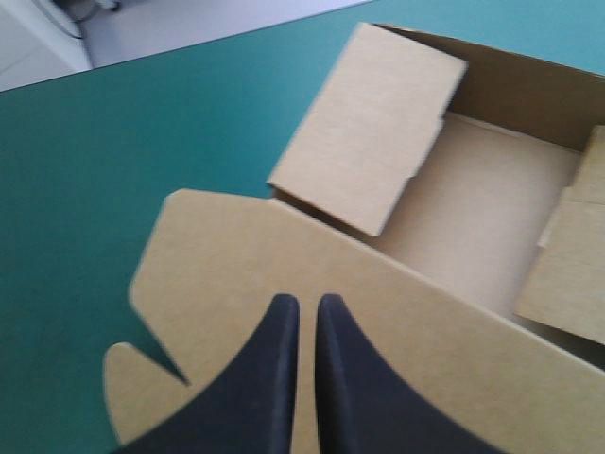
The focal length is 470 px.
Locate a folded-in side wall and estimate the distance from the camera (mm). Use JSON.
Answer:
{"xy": [369, 124], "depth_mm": 404}

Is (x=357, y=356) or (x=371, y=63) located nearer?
(x=357, y=356)

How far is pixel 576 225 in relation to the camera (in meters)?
0.387

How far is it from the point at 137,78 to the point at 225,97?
0.493 ft

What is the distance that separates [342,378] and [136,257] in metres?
0.491

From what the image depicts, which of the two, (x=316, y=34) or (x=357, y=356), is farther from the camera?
(x=316, y=34)

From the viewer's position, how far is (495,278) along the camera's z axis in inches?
16.47

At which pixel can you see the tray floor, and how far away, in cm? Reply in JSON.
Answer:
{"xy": [473, 208], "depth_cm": 44.8}

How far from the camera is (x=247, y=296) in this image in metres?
0.385

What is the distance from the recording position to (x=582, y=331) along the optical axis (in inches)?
13.49

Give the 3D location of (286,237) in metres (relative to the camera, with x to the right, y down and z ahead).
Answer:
(-0.011, 0.027, 0.375)

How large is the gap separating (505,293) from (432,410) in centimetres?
37.7

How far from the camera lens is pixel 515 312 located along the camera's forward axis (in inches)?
15.07

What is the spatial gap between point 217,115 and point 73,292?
0.266 metres

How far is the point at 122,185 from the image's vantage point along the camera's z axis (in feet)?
1.904

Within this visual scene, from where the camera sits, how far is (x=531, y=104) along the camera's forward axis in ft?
1.410

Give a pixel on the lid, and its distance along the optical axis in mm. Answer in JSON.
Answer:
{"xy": [217, 255], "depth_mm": 405}

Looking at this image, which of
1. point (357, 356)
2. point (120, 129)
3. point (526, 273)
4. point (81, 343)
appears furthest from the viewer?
point (120, 129)

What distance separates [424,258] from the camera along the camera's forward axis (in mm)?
440

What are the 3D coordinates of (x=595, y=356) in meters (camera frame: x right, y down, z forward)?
(0.232, 0.119, 0.372)
